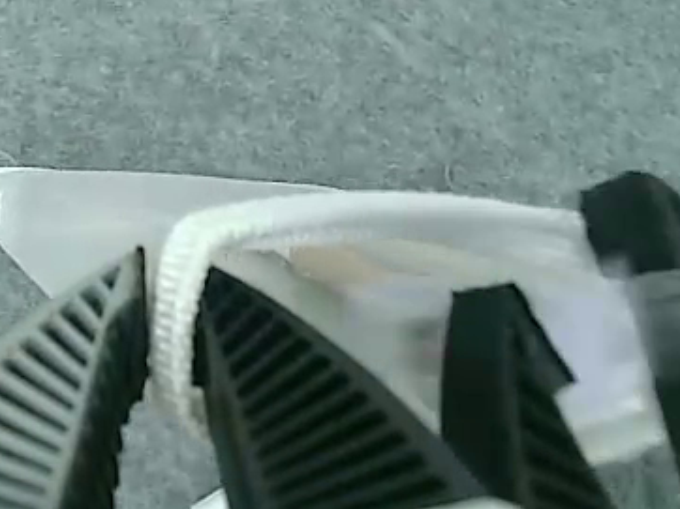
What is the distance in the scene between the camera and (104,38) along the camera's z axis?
34.0cm

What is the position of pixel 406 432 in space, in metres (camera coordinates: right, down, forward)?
(0.007, 0.019, 0.093)

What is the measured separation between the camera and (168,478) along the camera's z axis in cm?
28.6

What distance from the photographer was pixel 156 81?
34.0cm

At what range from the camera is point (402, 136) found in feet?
1.186

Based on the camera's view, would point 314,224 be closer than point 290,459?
No

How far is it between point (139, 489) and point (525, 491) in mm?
203

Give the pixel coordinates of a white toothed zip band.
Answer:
[393, 220]

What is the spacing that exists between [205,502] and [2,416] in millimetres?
214

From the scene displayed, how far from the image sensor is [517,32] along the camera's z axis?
40.0cm

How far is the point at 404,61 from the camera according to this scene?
377mm

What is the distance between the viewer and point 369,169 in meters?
0.352

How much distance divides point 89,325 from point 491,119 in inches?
11.52

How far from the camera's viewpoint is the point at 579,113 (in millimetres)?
389

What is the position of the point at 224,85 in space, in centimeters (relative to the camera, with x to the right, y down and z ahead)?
(-4.8, -7.1, 34.7)

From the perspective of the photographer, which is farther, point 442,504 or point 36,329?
point 36,329

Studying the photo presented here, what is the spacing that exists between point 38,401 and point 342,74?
28.8 cm
